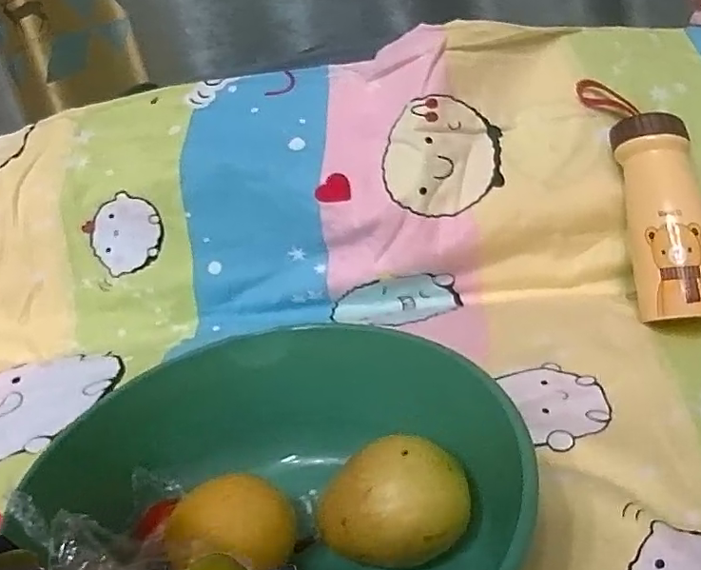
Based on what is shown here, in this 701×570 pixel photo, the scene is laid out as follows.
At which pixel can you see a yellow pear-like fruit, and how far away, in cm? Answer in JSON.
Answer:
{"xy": [392, 515], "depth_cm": 21.5}

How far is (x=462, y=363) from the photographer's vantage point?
0.770 feet

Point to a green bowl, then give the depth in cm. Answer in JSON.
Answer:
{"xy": [411, 372], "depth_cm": 25.9}

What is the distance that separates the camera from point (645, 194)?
371 millimetres

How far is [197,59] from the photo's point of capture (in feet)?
2.73

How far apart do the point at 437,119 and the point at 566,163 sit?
0.10m

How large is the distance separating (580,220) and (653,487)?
231 millimetres

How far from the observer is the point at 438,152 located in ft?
1.42

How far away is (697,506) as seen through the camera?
0.762 ft

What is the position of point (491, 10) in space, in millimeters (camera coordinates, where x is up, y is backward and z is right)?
(439, -844, 238)

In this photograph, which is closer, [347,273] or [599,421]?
[599,421]

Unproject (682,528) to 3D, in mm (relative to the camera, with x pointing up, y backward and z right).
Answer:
(-96, -222, 158)

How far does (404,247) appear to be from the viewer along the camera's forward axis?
44.7 cm

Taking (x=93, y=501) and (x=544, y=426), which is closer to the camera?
(x=93, y=501)

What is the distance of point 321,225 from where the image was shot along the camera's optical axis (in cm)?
46.1

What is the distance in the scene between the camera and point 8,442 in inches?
14.50

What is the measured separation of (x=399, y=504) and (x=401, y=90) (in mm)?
329

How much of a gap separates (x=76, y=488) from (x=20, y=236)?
1.219ft

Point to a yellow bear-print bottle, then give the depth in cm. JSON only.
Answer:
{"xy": [668, 234], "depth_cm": 35.3}

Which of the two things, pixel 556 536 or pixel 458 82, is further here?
pixel 458 82
